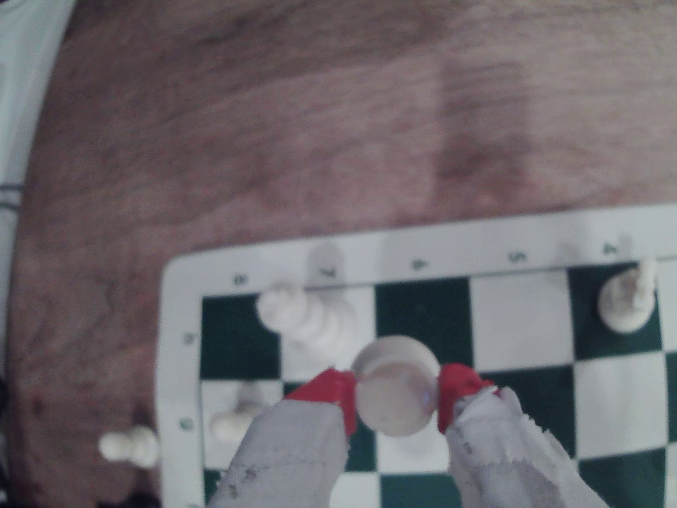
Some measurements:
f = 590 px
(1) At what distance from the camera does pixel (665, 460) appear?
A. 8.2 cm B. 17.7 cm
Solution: B
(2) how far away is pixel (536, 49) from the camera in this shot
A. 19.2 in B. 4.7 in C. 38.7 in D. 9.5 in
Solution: D
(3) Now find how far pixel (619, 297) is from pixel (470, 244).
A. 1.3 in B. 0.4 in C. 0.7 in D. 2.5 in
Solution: D
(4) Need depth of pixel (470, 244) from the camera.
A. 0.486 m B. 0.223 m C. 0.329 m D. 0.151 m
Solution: B
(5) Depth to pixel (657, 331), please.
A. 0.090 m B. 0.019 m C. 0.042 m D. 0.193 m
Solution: D
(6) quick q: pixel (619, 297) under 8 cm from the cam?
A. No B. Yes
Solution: A
